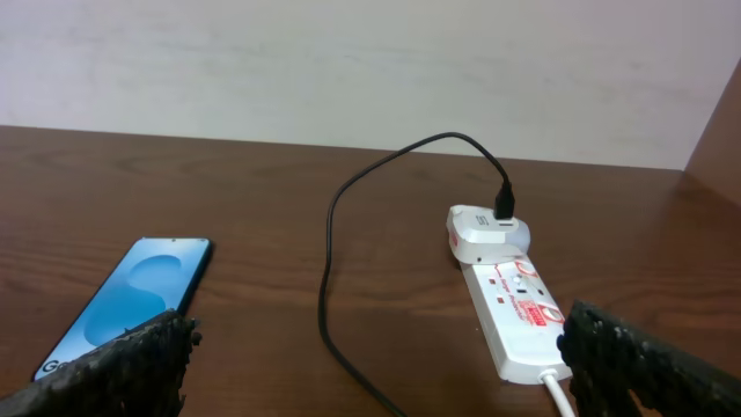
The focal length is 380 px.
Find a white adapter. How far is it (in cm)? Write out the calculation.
Pixel: (521, 317)
Edges: (479, 207), (545, 381)
Span in the image = √((545 - 479)² + (381 - 207)²) = 186 px
Real span ≈ 15.3 cm
Distance = focal length · real span / span in the image = 380 · 15.3 / 186 = 31.3 cm
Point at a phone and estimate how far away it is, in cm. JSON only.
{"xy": [151, 284], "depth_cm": 31.7}
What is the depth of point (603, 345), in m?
0.076
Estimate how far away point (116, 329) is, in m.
0.277
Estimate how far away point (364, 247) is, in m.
0.398
